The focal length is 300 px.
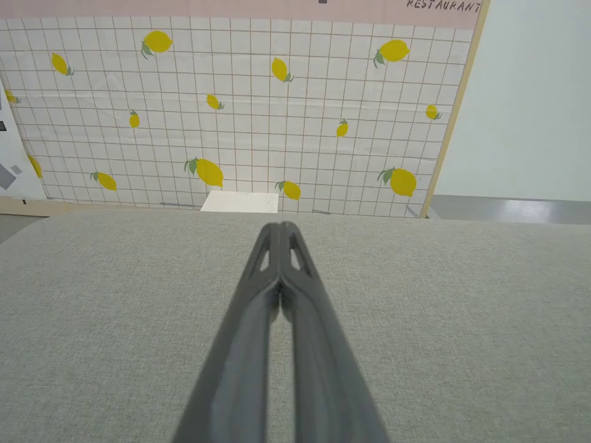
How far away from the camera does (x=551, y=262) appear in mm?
373

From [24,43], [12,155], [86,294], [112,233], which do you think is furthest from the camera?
[12,155]

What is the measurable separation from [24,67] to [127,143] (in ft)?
1.088

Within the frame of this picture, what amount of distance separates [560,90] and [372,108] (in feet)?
2.251

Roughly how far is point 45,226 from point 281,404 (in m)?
0.394

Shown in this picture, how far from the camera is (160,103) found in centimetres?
80.6

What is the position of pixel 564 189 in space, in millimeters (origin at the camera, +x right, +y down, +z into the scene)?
(1025, -122, 1211)

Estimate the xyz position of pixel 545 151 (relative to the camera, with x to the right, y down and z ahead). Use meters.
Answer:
(0.890, -0.250, 1.124)

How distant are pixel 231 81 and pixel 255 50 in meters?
0.100

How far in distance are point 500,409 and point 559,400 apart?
4.7cm

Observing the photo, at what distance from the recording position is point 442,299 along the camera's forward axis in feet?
0.986

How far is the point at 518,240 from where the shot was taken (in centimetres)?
41.6

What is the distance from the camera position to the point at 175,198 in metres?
0.973

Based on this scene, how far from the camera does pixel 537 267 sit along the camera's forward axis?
1.178 feet

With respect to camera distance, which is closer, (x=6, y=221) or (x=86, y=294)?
(x=86, y=294)

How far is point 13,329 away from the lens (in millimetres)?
236

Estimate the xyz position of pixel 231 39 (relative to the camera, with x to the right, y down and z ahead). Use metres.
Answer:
(-0.161, -0.459, 0.733)

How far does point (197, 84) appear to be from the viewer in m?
0.784

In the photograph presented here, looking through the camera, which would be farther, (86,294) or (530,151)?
(530,151)

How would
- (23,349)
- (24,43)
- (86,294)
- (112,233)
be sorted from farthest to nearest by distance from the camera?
(24,43)
(112,233)
(86,294)
(23,349)

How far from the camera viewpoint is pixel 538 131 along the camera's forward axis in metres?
1.084

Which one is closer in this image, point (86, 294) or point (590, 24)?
point (86, 294)

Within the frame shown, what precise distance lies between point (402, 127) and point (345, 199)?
0.268 m
